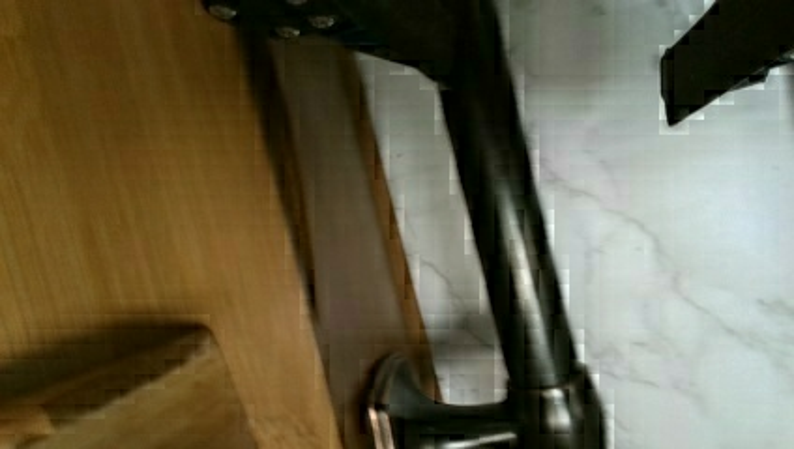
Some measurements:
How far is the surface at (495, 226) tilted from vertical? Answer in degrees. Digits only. 76
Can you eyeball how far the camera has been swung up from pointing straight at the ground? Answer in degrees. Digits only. 12
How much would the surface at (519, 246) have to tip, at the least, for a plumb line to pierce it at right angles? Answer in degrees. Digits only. 7
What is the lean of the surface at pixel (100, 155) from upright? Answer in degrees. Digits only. 89
